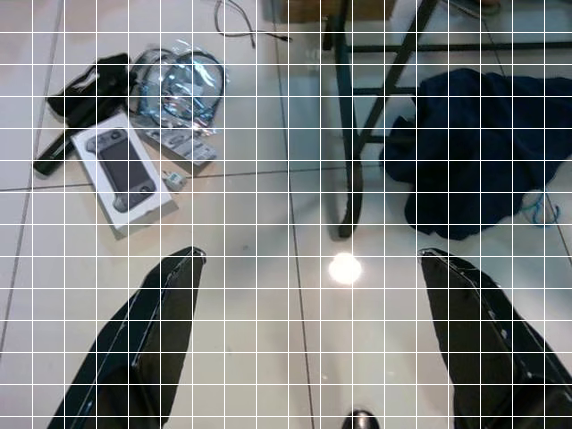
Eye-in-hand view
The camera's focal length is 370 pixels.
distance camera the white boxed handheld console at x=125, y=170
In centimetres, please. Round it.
75
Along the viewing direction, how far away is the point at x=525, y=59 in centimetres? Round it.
93
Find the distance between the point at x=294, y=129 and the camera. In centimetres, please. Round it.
85
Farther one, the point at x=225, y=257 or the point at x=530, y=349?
point at x=225, y=257
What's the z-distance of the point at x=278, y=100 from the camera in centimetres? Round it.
88
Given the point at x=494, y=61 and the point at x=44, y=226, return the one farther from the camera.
point at x=494, y=61
